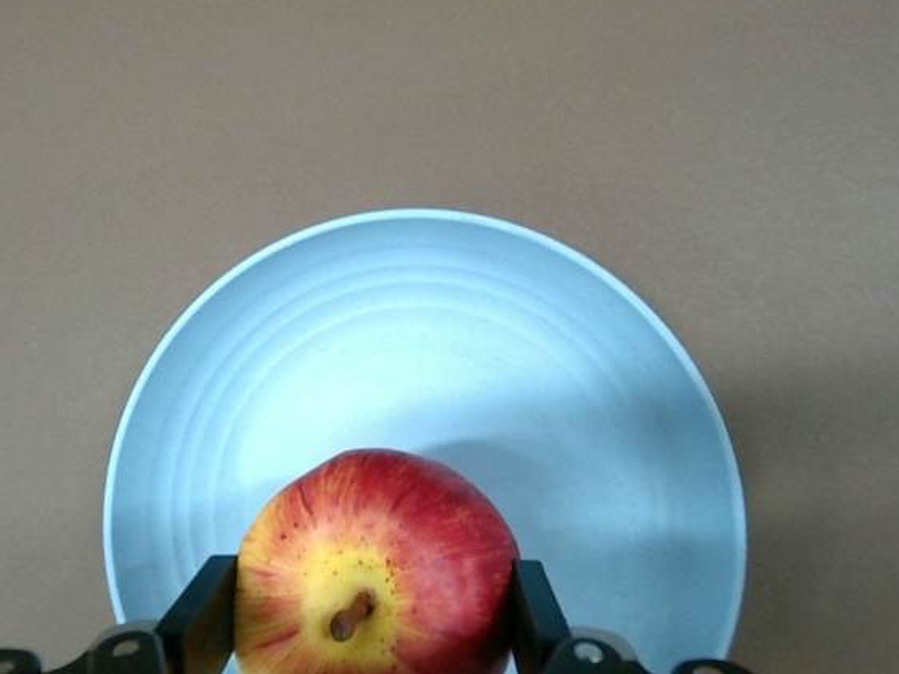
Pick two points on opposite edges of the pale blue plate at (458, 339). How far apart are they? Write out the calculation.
Real size ≈ 18.8 cm
Edge pixels: (130, 400), (733, 461)
Size in pixels = √((733 − 130)² + (461 − 400)²) = 606 px
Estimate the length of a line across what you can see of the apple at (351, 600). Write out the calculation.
Real size ≈ 6.1 cm
Edge pixels: (238, 595), (506, 607)
Size in pixels = √((506 − 238)² + (607 − 595)²) = 268 px
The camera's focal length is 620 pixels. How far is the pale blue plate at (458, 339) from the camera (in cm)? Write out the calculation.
Depth = focal length × real size / size in pixels = 620 × 18.8 / 606 = 19.2 cm
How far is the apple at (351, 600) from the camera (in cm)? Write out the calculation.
Depth = focal length × real size / size in pixels = 620 × 6.1 / 268 = 14.1 cm
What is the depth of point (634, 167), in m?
0.21
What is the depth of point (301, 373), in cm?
21.7
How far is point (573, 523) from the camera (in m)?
0.20
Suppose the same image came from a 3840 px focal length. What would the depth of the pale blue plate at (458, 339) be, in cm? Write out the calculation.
Depth = focal length × real size / size in pixels = 3840 × 18.8 / 606 = 119.1 cm
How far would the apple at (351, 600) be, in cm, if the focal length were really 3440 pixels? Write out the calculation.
Depth = focal length × real size / size in pixels = 3440 × 6.1 / 268 = 78.3 cm
